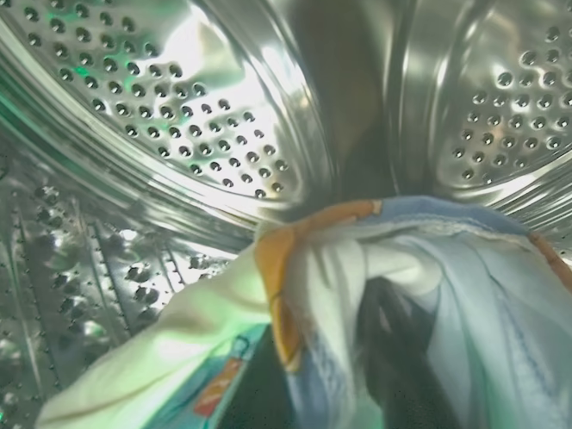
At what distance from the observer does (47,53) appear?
11.12 inches

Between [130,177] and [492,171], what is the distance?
259 millimetres

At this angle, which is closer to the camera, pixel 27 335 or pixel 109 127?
pixel 27 335

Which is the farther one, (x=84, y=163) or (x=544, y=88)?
(x=84, y=163)

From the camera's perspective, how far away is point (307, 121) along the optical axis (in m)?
0.29

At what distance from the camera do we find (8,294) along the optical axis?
0.799 feet

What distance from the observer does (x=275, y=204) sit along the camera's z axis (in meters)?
0.33

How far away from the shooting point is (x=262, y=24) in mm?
259

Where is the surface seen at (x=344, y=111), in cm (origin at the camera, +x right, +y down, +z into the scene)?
(3.9, -6.9, 28.0)

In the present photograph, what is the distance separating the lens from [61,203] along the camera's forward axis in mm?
294

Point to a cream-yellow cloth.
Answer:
[489,351]

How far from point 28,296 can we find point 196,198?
0.401ft

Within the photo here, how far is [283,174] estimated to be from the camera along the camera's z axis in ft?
1.04

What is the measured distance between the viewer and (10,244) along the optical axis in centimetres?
25.8

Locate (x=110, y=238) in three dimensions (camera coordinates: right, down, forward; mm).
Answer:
(-116, 16, 300)

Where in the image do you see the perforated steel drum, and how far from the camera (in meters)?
(145, 76), 0.288 meters

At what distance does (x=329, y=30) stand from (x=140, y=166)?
167mm

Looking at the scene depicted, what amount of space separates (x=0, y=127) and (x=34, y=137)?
0.02 metres
